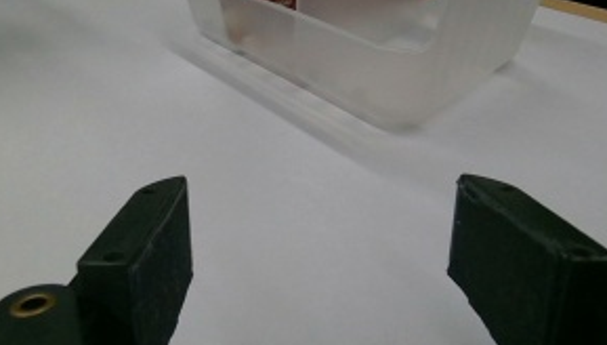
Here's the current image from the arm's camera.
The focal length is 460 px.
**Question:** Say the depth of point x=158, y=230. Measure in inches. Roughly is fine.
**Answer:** Around 3 inches.

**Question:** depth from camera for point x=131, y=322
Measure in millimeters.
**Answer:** Around 68 millimeters.

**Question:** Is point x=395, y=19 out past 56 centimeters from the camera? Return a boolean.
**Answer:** False

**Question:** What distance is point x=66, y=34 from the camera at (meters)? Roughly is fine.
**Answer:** Around 0.37 meters.

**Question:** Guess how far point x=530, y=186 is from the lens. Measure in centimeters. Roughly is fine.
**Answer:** Around 22 centimeters.

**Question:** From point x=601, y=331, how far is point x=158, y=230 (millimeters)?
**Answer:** Around 70 millimeters.

